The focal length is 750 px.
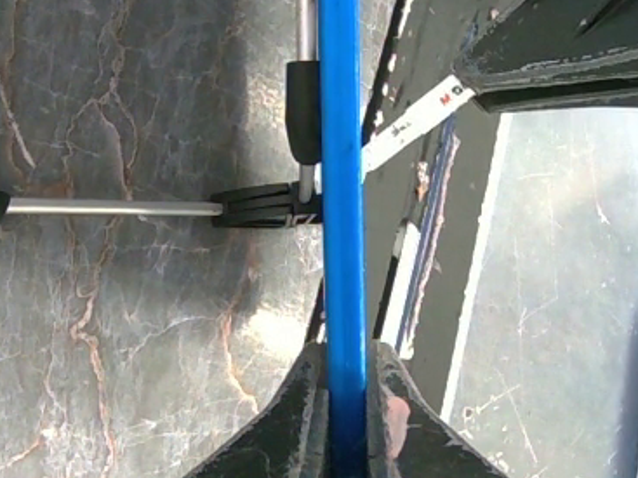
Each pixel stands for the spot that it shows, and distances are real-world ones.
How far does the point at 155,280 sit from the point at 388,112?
17.1 centimetres

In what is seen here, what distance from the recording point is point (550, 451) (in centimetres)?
54.1

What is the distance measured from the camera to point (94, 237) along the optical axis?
0.859ft

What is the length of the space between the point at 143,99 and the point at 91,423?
0.380 ft

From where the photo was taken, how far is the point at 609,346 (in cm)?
63.1

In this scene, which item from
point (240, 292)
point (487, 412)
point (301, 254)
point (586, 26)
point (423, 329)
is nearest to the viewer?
point (586, 26)

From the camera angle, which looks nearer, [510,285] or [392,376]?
[392,376]

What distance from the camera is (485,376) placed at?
466 millimetres

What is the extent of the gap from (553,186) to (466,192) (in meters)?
0.131

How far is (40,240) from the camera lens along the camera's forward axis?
247 mm

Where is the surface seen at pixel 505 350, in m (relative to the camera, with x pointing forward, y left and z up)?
(0.488, -0.123, -0.074)

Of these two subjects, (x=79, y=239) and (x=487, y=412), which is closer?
(x=79, y=239)

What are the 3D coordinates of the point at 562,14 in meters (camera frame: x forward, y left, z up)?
(0.224, -0.073, 0.067)

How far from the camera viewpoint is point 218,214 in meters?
0.296

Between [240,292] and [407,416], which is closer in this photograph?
[407,416]

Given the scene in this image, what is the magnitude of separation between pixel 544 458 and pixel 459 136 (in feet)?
0.824

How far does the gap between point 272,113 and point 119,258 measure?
9.8 cm

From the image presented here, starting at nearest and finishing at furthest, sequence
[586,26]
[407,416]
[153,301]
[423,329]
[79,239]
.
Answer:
[407,416], [586,26], [79,239], [153,301], [423,329]

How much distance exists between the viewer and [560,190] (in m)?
0.557

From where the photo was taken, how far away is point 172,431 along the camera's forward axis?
285 mm

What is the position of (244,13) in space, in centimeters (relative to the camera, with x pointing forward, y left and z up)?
(31.7, 3.1, 9.4)

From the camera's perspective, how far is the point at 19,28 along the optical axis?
0.243 m

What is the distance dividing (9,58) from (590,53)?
0.177 m
